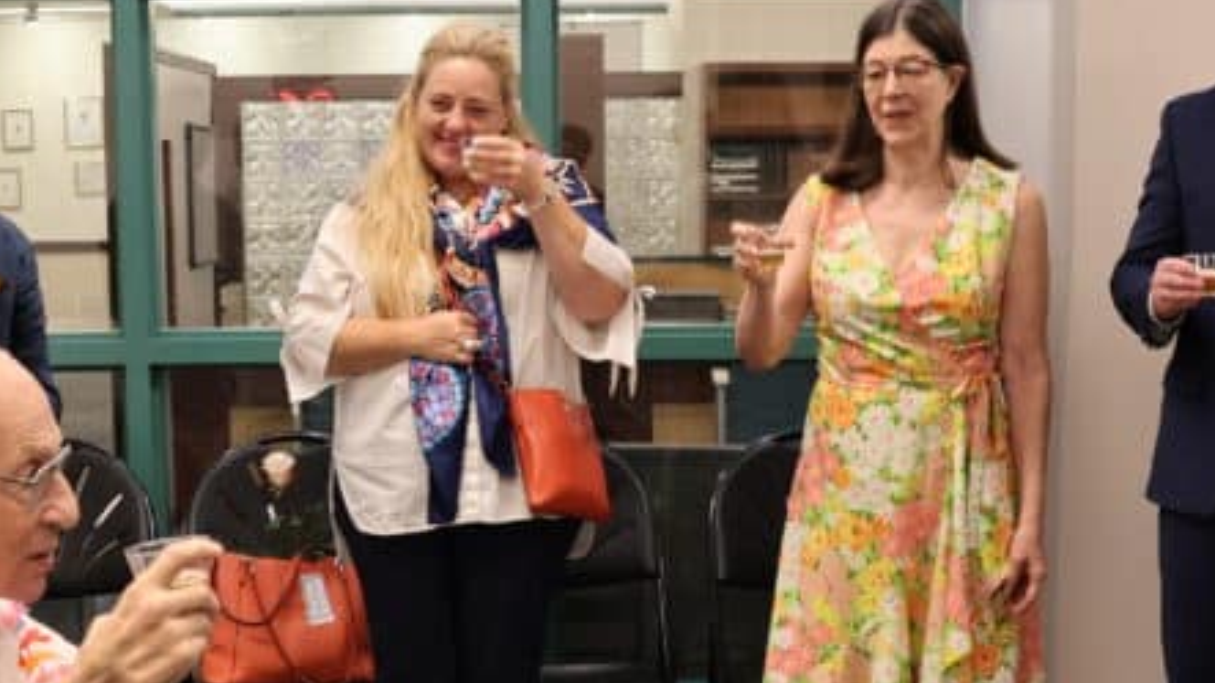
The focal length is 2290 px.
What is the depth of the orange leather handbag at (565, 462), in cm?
406.6
